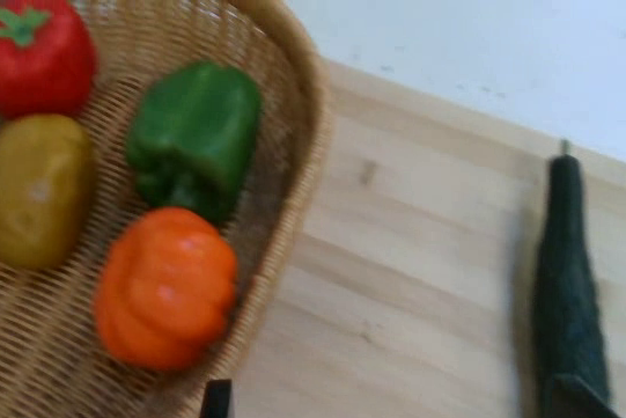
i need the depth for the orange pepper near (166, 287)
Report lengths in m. 0.327 meters
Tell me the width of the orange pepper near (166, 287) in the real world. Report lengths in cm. 6.9 centimeters
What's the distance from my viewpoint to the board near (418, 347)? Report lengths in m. 0.395 meters
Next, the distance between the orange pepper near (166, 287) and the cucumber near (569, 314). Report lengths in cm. 20.6 centimeters
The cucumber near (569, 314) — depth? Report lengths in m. 0.361 meters
